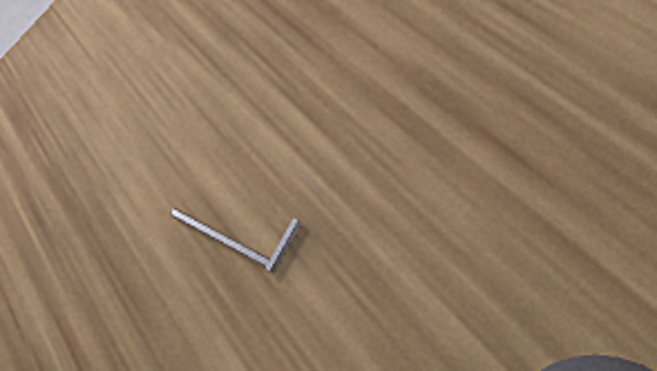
I'd like the distance from the camera to the hex key near column 240, row 246. Report lengths in cm. Answer in JSON.
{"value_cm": 25.3}
Say which is nearer to the lens: the spot at column 179, row 215 or the spot at column 479, row 343. Answer in JSON.
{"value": "spot at column 479, row 343"}
How far does the spot at column 249, row 1 lie from the point of view of this shot, in cm? Answer in JSON.
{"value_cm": 30.2}
How far does the camera sit from the spot at column 378, row 347, in cm? Answer in JSON.
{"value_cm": 22.5}
Quick one: the spot at column 477, row 347 nearer the lens than the spot at column 427, row 121? Answer in JSON.
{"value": true}
Please verify whether the lens is less than 40 cm from the spot at column 512, row 338. Answer in JSON.
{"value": true}
